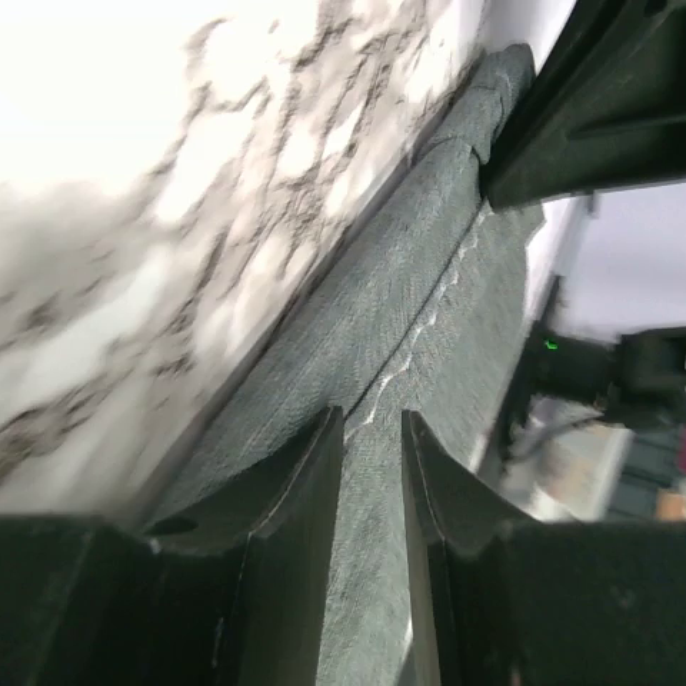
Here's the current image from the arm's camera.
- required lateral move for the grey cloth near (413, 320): right
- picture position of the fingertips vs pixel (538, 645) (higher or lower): higher
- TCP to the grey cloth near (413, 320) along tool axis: 4.4 centimetres
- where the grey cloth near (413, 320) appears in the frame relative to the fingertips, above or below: above
